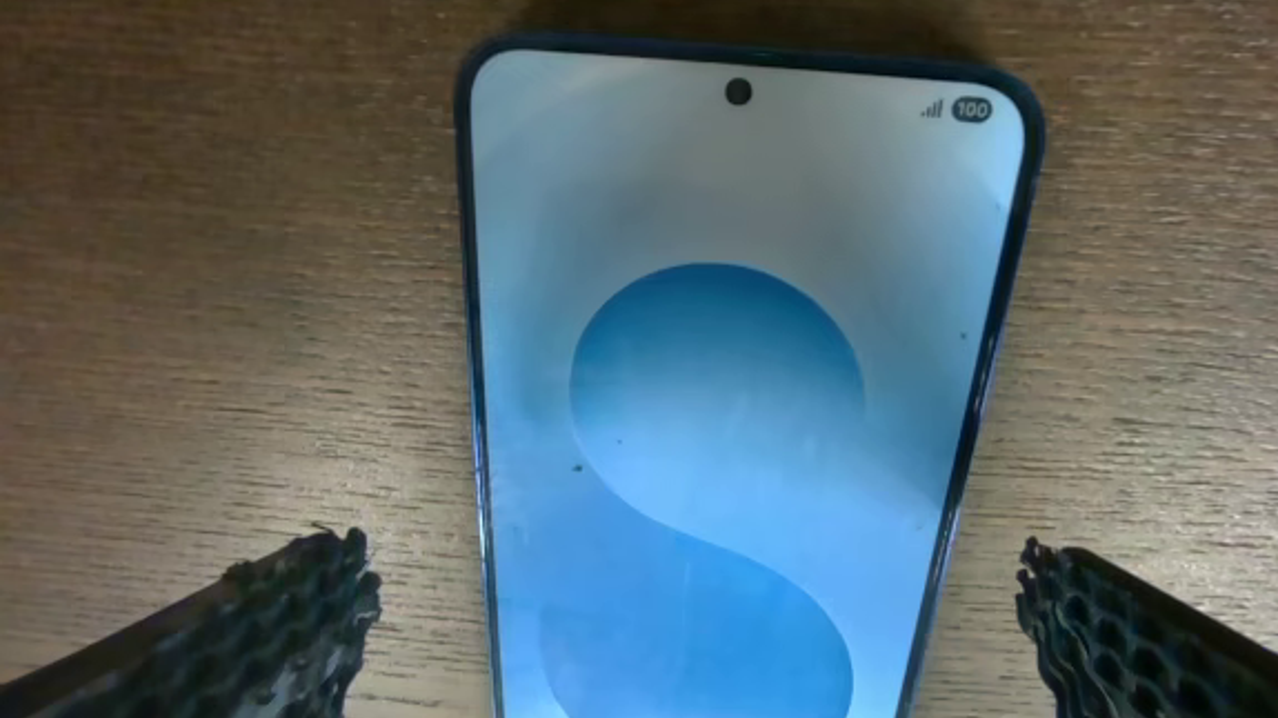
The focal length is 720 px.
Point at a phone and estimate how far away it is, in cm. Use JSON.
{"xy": [743, 207], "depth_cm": 9.9}
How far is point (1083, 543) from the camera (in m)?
0.121
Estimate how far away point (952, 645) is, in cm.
13.2
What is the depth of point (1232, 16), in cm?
9.1
